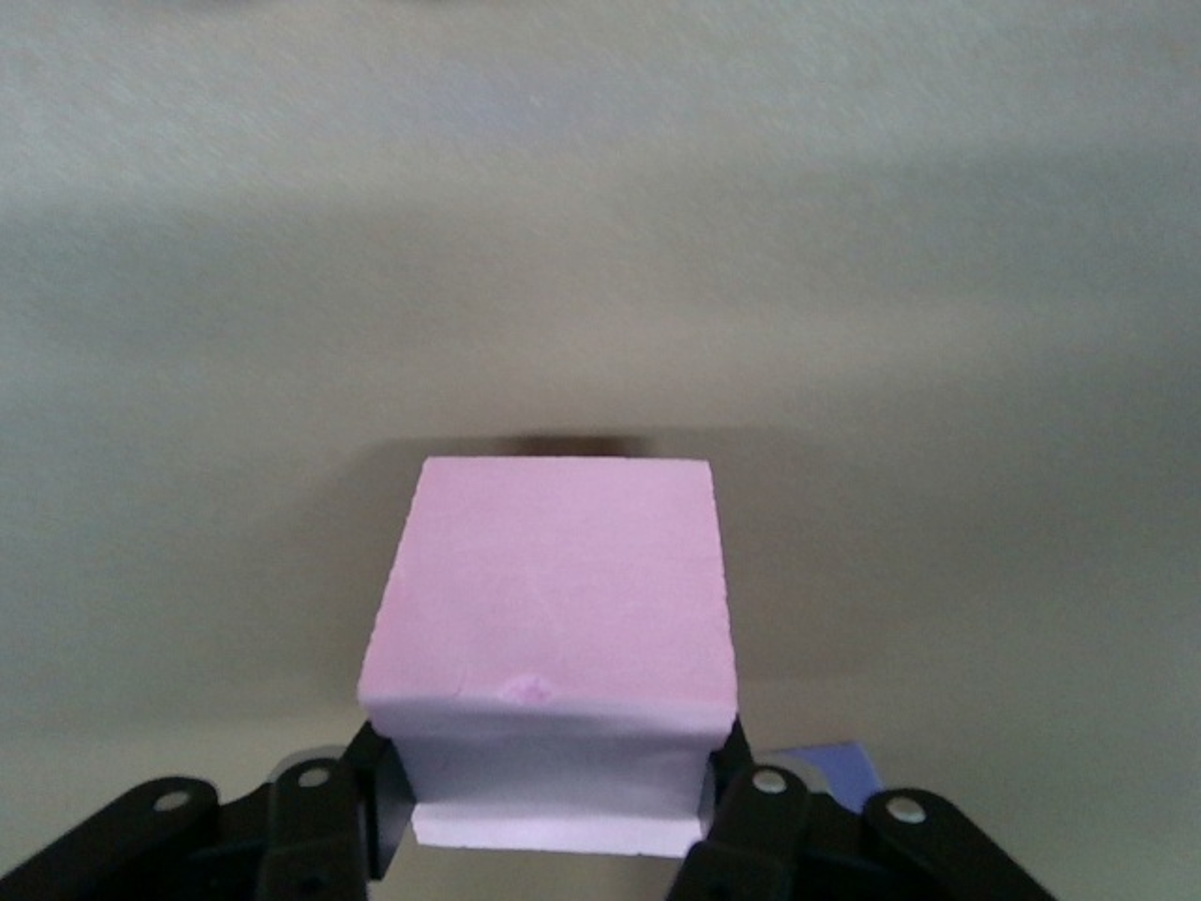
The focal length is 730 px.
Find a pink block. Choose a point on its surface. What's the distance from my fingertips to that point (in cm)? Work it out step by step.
Where the fingertips would meet: at (560, 733), depth: about 16.4 cm
Pink block: at (548, 680), depth: about 11.9 cm
Ahead = object depth - fingertip depth = 11.9 - 16.4 = -4.5 cm
Right of the fingertips: about 0.1 cm
Down from the fingertips: about -2.6 cm
Distance = sqrt(ahead^2 + right^2 + down^2) = sqrt((-4.5)^2 + 0.1^2 + (-2.6)^2) = 5.2 cm
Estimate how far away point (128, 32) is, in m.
0.15
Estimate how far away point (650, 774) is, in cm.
12.9
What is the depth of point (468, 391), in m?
0.18
